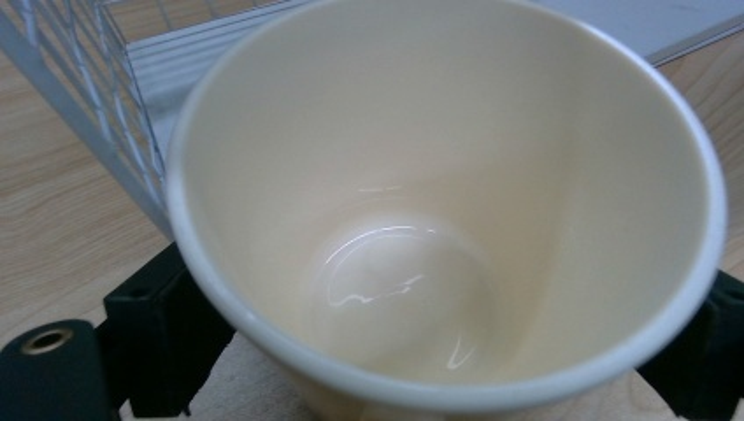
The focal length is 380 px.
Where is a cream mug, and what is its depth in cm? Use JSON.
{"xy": [444, 185], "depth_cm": 12.9}
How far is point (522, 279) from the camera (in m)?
0.112
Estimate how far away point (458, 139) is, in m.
0.115
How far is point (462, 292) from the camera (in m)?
0.124
